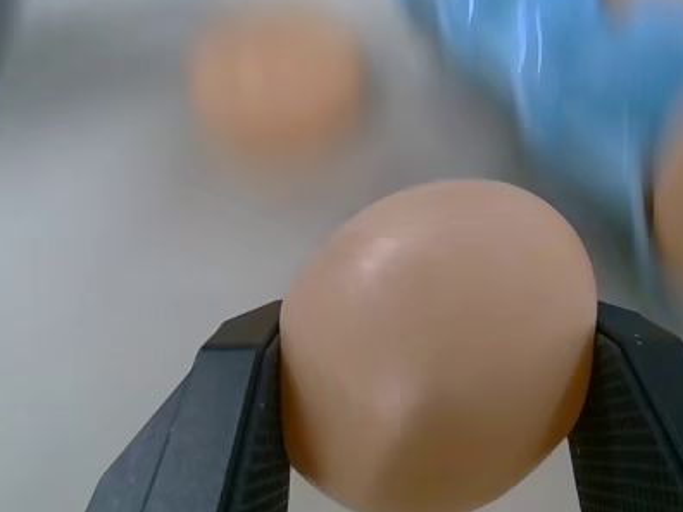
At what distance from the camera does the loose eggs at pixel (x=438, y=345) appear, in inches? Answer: 2.8 in
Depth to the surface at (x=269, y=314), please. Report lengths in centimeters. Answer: 8.8 cm
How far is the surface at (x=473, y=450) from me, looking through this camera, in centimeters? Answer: 7.2 cm
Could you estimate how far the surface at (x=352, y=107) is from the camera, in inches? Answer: 7.7 in
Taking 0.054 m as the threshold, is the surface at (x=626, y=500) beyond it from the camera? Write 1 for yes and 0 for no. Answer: 1
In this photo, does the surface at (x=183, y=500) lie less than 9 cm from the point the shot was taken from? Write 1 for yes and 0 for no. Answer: 1
